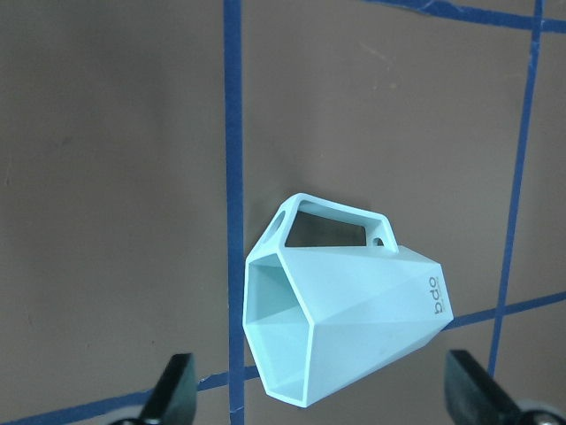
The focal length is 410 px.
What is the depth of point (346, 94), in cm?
25.7
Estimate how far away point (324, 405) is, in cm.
29.8
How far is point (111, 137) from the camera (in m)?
0.206
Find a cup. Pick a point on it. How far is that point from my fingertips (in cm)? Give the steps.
Where the fingertips would meet: pixel (317, 361), depth ≈ 16.0 cm
Cup: pixel (345, 311), depth ≈ 19.8 cm
Forward = object depth - fingertip depth = 19.8 - 16.0 = 3.8 cm
Right of the fingertips ≈ 1.6 cm
Down from the fingertips ≈ -1.1 cm
Distance = √(forward² + right² + down²) = √(3.8² + 1.6² + (-1.1)²) = 4.3 cm
